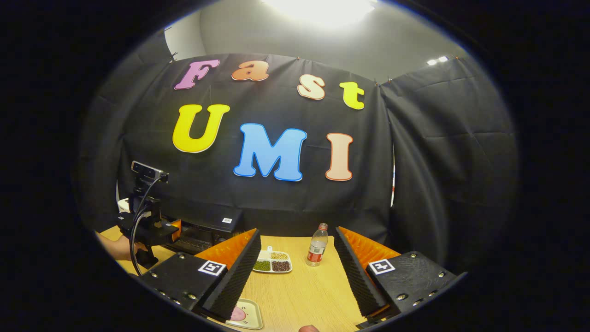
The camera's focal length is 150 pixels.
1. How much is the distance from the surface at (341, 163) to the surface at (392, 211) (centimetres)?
51.0 centimeters
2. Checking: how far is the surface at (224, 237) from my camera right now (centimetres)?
35.5 centimeters
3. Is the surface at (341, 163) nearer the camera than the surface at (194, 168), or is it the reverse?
The surface at (194, 168)
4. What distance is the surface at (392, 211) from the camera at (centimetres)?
77.4 centimeters
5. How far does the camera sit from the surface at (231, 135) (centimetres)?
64.0 centimeters
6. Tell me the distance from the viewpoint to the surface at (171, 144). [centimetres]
55.4 centimeters
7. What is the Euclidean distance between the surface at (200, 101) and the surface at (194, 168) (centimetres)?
42.6 centimeters
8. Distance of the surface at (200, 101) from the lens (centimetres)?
60.9 centimeters
